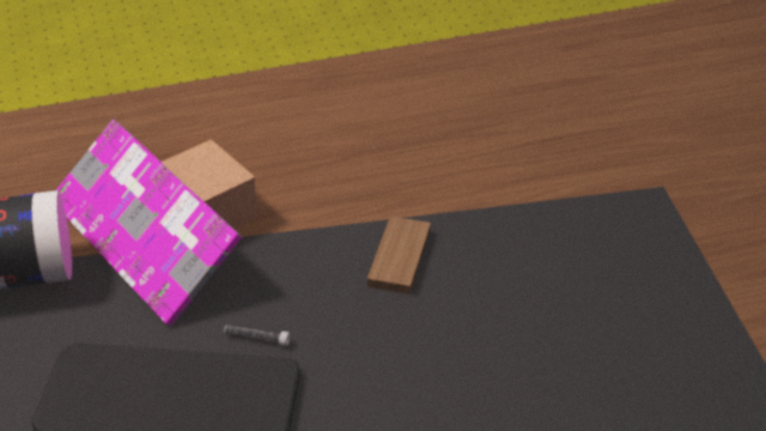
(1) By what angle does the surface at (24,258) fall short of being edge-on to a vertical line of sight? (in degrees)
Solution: 18
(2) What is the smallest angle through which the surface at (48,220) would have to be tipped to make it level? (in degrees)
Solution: 29
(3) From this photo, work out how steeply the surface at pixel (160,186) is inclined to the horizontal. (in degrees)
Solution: 36
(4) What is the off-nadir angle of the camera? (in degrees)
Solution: 49
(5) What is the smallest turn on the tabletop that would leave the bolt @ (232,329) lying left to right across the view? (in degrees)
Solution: 13
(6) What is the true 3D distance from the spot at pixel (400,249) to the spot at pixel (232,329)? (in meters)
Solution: 0.132
